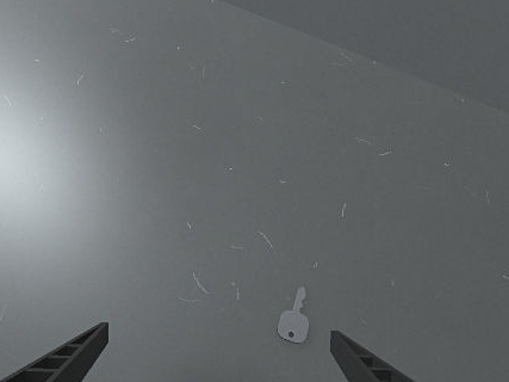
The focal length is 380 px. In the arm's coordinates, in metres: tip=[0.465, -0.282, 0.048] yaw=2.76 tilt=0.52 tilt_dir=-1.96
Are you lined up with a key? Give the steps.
Key: at (293, 321)
Going straight down, the gripper lands at: (217, 364)
Gap right in the picture ≈ 0.055 m
Gap up in the picture ≈ 0.032 m
Picture right, in the arm's axes = (cos(yaw), sin(yaw)) = (cos(2.76), sin(2.76)) = (-0.928, 0.372)
Picture up, in the arm's axes = (-sin(yaw), cos(yaw)) = (-0.372, -0.928)
Move = gap right × picture right + gap up × picture up = 0.055 × (-0.928, 0.372) + 0.032 × (-0.372, -0.928) = (-0.063, -0.009) m
New position = tip + move = (0.465, -0.282) + (-0.063, -0.009) = (0.402, -0.291) m
Length of the move = √((-0.063)² + (-0.009)²) = 0.064 m
Lined up (within 0.02 m)? 0.064 ≥ 0.02, so no
